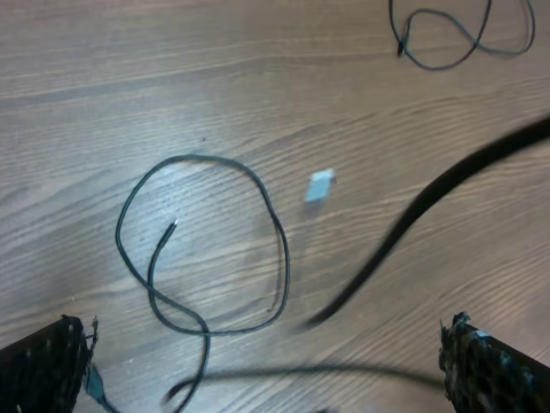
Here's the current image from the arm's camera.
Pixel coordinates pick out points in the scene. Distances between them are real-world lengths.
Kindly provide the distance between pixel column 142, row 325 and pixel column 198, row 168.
18.5 cm.
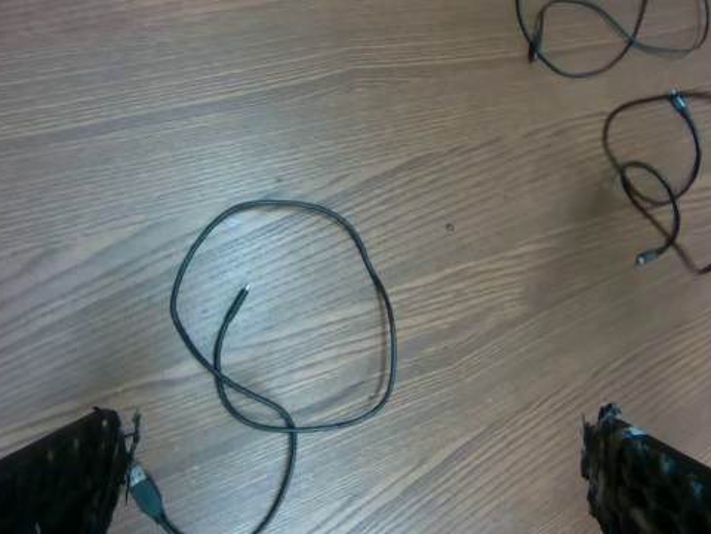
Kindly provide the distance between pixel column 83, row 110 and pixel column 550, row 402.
52.8 cm.
